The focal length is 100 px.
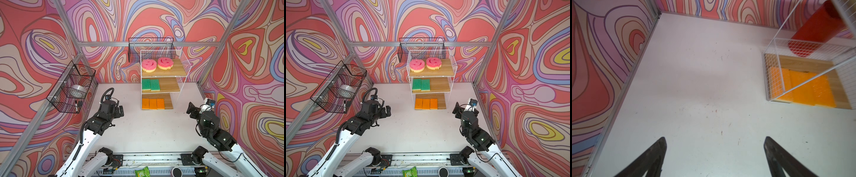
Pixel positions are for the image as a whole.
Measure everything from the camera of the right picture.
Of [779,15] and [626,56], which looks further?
[779,15]

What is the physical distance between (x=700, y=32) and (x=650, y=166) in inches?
18.59

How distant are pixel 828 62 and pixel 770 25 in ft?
0.95

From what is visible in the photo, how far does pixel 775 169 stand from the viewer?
0.08 metres

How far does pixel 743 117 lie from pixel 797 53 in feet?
1.19

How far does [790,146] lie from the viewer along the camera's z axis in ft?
1.00

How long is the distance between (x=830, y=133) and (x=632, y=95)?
26.13 inches

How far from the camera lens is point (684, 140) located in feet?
0.95

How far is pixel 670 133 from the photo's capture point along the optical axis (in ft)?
0.97

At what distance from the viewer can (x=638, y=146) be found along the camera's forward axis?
0.915 ft

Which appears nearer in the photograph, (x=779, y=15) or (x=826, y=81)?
(x=826, y=81)

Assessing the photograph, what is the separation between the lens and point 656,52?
15.59 inches

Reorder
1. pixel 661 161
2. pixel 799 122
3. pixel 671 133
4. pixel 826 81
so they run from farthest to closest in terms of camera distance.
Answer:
pixel 826 81, pixel 799 122, pixel 671 133, pixel 661 161

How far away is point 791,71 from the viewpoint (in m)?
0.36

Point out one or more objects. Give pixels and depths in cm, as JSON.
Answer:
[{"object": "red cylinder", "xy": [818, 27], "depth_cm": 33.5}]

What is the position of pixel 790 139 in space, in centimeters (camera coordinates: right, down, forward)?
(23.6, 15.4, 31.0)

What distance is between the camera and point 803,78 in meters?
0.35

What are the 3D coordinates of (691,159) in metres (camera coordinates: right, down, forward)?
(-0.064, 0.188, 0.275)
